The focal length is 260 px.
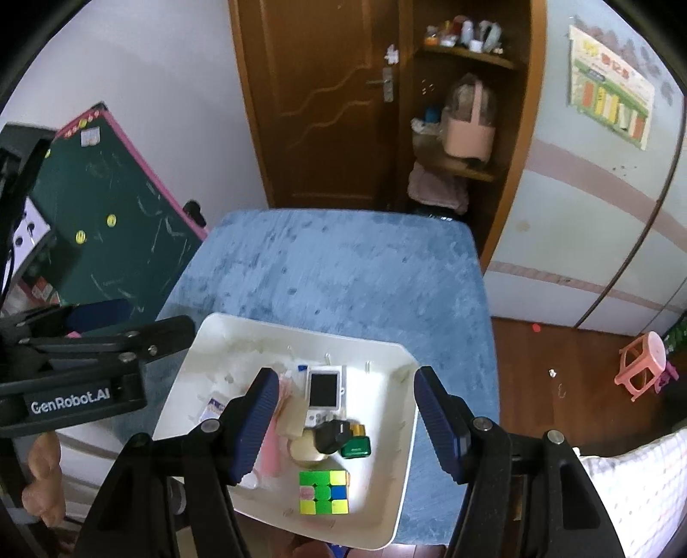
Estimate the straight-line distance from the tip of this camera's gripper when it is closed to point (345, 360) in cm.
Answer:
24.4

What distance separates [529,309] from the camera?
3.554 feet

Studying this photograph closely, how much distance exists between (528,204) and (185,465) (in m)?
0.98

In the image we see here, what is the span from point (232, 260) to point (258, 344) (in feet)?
0.84

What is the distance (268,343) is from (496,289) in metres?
1.02

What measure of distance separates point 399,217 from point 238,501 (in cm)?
63.9

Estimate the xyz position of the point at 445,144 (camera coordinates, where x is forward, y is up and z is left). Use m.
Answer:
(0.781, 0.572, -0.350)

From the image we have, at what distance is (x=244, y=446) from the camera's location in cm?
7.5

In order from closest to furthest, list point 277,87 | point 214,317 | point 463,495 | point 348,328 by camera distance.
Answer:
point 463,495 → point 214,317 → point 348,328 → point 277,87

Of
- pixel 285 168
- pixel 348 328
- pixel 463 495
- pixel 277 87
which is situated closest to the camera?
pixel 463 495

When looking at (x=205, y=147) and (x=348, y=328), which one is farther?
(x=205, y=147)

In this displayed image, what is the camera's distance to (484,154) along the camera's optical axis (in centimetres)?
73.3

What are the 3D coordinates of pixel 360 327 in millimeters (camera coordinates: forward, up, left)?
(433, -38, -22)

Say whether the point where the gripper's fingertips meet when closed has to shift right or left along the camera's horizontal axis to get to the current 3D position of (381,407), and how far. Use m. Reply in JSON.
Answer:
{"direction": "right", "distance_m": 0.045}

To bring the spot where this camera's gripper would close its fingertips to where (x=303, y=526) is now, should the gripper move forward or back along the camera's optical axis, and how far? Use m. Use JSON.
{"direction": "forward", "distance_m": 0.085}

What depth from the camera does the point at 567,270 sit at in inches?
33.00

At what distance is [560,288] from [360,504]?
3.956 ft

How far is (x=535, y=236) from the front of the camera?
0.78 meters

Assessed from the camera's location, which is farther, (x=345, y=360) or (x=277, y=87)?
(x=277, y=87)

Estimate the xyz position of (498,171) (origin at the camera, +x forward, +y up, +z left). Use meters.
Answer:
(0.691, 0.436, -0.495)

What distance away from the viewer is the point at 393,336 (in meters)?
0.42

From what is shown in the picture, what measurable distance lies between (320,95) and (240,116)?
1.481 ft

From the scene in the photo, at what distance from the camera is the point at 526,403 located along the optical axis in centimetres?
91.1

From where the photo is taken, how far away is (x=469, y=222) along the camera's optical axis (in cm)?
102.9

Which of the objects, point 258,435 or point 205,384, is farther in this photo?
point 205,384

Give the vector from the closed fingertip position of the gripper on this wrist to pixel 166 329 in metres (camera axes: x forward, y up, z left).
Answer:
(-0.020, 0.024, 0.091)

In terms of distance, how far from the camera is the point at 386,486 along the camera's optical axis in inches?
11.10
